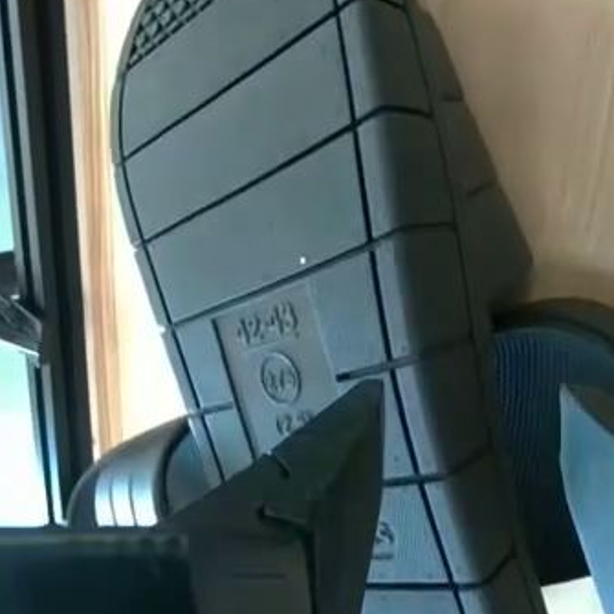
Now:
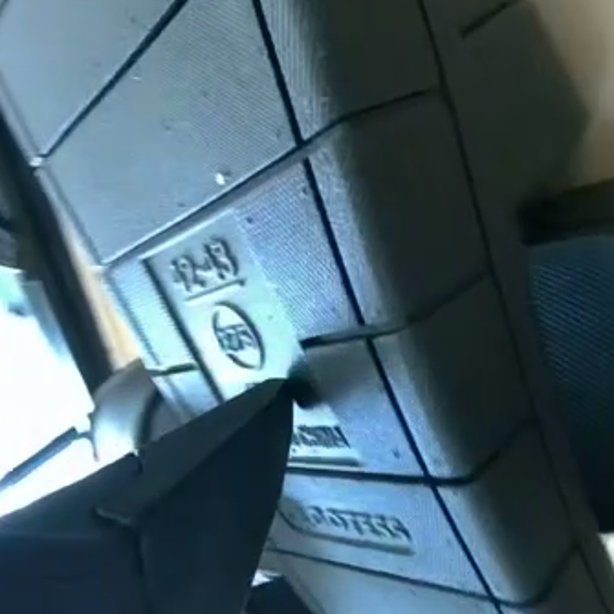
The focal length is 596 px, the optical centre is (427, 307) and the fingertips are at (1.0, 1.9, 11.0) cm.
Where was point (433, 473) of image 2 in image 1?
[422, 472]
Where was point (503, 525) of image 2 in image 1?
[466, 519]
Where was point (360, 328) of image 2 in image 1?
[386, 362]
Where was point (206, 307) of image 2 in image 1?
[259, 354]
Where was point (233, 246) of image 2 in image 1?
[298, 308]
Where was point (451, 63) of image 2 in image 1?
[460, 210]
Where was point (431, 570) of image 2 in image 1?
[405, 570]
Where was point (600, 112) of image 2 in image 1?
[538, 258]
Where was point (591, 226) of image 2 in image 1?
[528, 324]
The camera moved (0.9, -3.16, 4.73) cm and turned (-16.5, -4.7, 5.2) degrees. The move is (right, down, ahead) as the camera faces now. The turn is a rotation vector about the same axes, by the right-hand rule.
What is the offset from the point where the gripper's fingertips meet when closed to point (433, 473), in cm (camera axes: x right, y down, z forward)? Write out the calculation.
In image 1: (422, 472)
Lens distortion: small
Without the rotation = (422, 472) rotated by (16.5, 4.7, -5.2) degrees = (477, 294)
Parallax in y = 294 - 473 = -179 px
Pixels from centre = 294 - 307 = -13 px
Depth = (focal length * move down - pixels from centre * move ahead) / parallax = (596 * (-3.16) - (-13) * 4.73) / (-179) = (-1883.36 - (-61.49)) / (-179) = -1821.87 / (-179) = 10.2 cm
Right of the camera = (x - centre x) * depth / focal length = (433 - 427) * 10.2 / 596 = 0.1 cm
Down from the camera = (y - centre y) * depth / focal length = (473 - 307) * 10.2 / 596 = 2.8 cm
From the fingertips = (right, down, depth) - fingertips = (0.1, 2.8, 10.2) - (1.0, 1.9, 11.0) = (-0.9, 0.9, -0.8) cm
Between the fingers? yes
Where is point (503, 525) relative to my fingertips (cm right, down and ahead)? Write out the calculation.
In image 1: (466, 519)
Lens distortion: small
Without the rotation = (466, 519) rotated by (16.5, 4.7, -5.2) degrees = (523, 334)
Parallax in y = 334 - 525 = -191 px
Pixels from centre = 334 - 307 = 27 px
Depth = (focal length * move down - pixels from centre * move ahead) / parallax = (596 * (-3.16) - 27 * 4.73) / (-191) = (-1883.36 - 127.71) / (-191) = -2011.07 / (-191) = 10.5 cm
Right of the camera = (x - centre x) * depth / focal length = (503 - 427) * 10.5 / 596 = 1.3 cm
Down from the camera = (y - centre y) * depth / focal length = (525 - 307) * 10.5 / 596 = 3.8 cm
From the fingertips = (right, down, depth) - fingertips = (1.3, 3.8, 10.5) - (1.0, 1.9, 11.0) = (0.3, 1.9, -0.5) cm
Between the fingers? maybe
